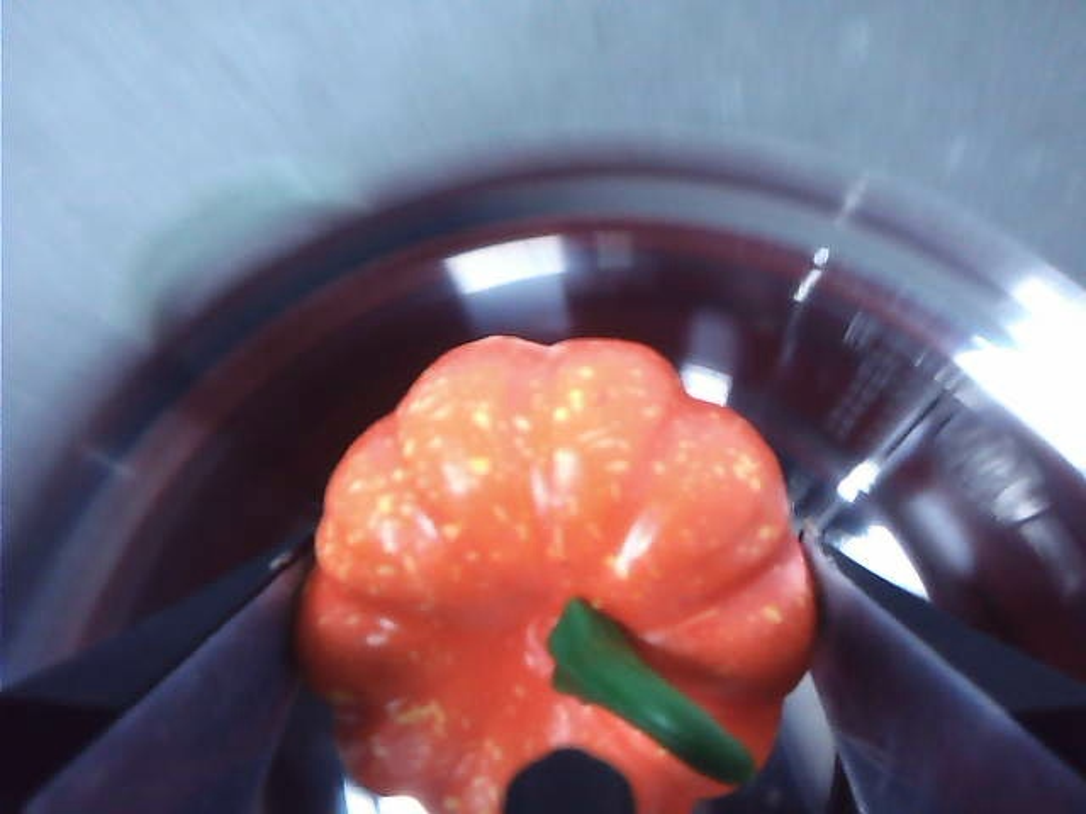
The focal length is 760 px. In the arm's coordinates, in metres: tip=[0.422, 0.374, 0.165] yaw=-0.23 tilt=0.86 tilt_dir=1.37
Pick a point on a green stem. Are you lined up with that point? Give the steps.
Green stem: pixel (601, 669)
Spot straight below the gripper: (555, 552)
Gap right in the picture: about 0.007 m
Gap up in the picture: about -0.025 m
Picture right, in the arm's axes = (cos(yaw), sin(yaw)) = (cos(-0.23), sin(-0.23)) = (0.974, -0.228)
Picture up, in the arm's axes = (-sin(yaw), cos(yaw)) = (0.228, 0.974)
Move = gap right * picture right + gap up * picture up = 0.007 * (0.974, -0.228) + (-0.025) * (0.228, 0.974) = (0.001, -0.026) m
New position = tip + move = (0.422, 0.374) + (0.001, -0.026) = (0.423, 0.348) m
Distance to move = sqrt(0.001^2 + (-0.026)^2) = 0.026 m
Lined up (within 0.02 m)? 0.026 >= 0.02, so no
